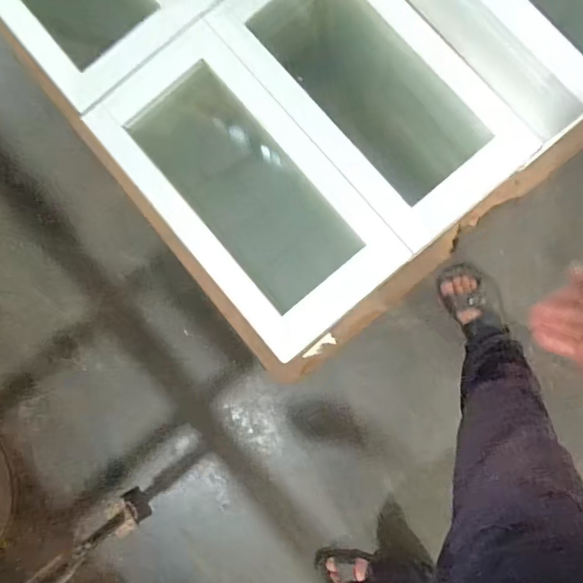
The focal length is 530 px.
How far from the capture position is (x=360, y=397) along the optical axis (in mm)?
1239

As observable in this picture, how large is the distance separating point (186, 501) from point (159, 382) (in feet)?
0.945

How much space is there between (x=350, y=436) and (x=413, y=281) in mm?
395

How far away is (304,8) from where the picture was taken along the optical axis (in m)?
0.883

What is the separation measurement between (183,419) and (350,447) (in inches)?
15.95

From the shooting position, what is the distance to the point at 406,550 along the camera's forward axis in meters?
1.186

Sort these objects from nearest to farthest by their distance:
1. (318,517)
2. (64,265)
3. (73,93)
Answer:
(73,93), (318,517), (64,265)

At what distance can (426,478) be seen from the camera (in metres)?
1.200

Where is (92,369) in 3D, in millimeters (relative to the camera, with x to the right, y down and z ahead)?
(-501, 196, 1325)

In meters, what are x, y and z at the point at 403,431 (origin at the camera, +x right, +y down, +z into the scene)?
(0.259, 0.325, 1.221)

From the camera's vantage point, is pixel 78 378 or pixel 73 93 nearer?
pixel 73 93

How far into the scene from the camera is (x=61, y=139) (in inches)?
55.24

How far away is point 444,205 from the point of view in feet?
2.788

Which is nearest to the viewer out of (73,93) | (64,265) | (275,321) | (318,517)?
(275,321)

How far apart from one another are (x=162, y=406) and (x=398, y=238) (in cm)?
74.3

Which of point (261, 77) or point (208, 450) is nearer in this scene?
point (261, 77)

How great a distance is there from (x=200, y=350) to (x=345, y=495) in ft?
1.579

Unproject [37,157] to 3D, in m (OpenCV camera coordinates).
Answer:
(-0.665, -0.351, 1.381)

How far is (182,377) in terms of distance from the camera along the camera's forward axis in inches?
50.48

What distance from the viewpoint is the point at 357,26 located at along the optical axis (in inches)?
34.56

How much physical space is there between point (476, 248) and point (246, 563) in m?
0.907

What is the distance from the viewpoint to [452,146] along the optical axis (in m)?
0.870

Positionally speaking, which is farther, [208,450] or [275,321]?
[208,450]
